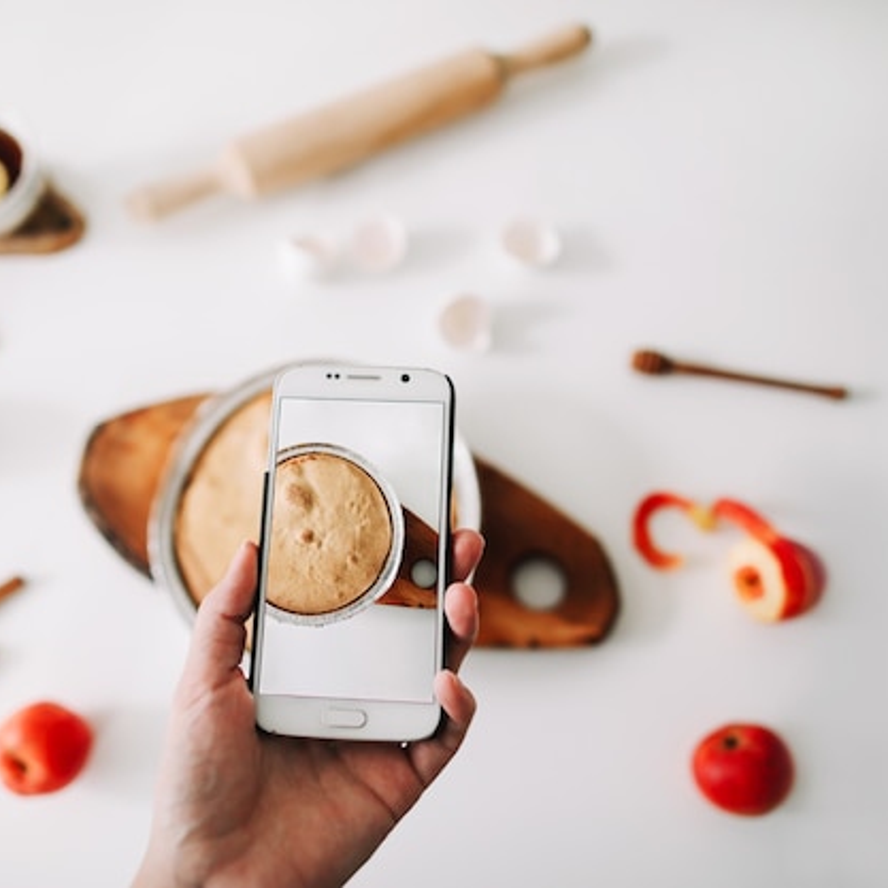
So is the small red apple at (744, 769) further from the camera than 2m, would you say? no
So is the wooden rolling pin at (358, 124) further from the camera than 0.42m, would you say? yes
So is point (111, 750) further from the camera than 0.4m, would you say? yes
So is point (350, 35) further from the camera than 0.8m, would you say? yes
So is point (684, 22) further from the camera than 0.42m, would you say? yes
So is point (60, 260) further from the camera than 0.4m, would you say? yes
